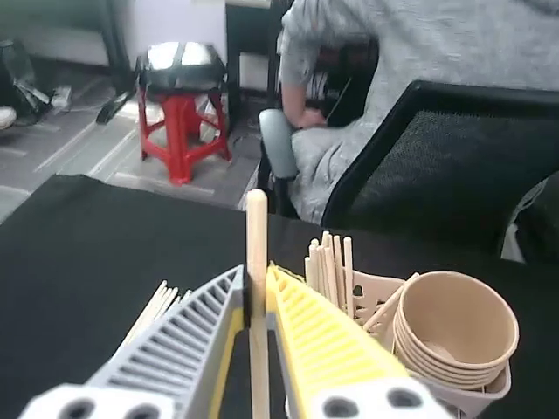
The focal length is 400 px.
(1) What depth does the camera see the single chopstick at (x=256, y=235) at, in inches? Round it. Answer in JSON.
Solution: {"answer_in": 5}
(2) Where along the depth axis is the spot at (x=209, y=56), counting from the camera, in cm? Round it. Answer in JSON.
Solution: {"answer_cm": 161}
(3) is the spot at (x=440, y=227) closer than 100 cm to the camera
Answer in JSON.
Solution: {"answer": true}
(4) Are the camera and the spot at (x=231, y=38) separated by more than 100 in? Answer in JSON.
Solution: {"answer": false}
